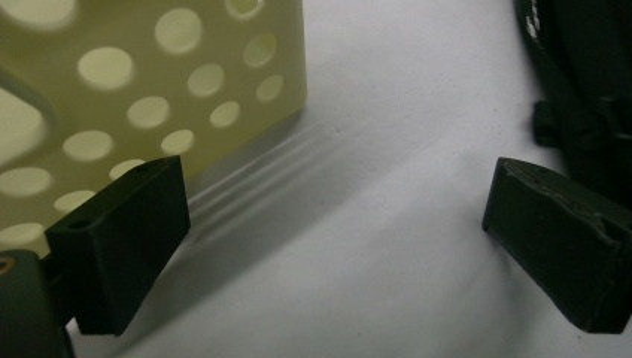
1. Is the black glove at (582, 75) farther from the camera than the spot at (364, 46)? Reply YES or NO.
NO.
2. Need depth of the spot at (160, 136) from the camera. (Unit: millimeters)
83 mm.
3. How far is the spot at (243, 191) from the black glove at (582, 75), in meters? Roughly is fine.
0.12 m.
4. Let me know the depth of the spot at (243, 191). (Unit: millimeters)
107 mm.
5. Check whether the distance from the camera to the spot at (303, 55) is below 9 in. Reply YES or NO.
YES.
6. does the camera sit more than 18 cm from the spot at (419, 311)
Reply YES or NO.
NO.
